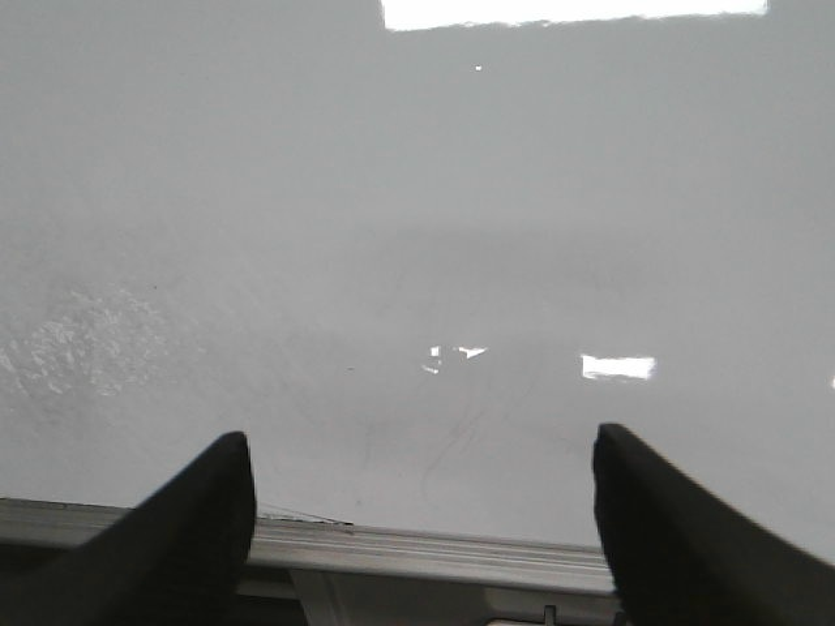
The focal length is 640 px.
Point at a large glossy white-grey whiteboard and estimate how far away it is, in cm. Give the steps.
Location: (268, 201)
Edges: (417, 31), (417, 528)
Apparent size = 528 − 31 = 497 px
Physical size ≈ 21.6 cm
Distance = focal length × physical size / apparent size = 640 × 21.6 / 497 = 27.8 cm
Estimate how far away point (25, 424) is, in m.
0.310
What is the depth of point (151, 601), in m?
0.071
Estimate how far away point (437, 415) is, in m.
0.279
